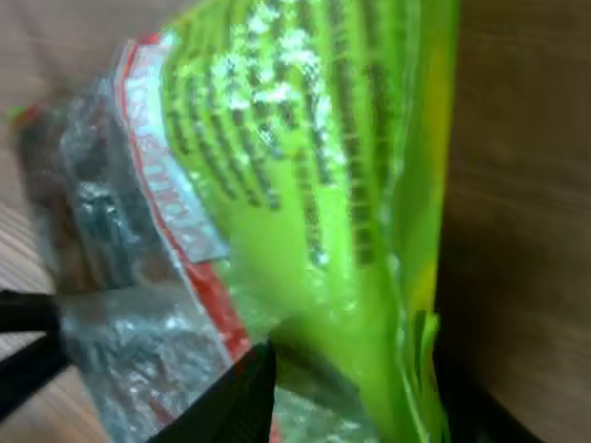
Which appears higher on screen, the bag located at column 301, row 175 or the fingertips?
the bag located at column 301, row 175
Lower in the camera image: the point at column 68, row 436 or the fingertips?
the point at column 68, row 436
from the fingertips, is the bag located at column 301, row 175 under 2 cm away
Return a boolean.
false
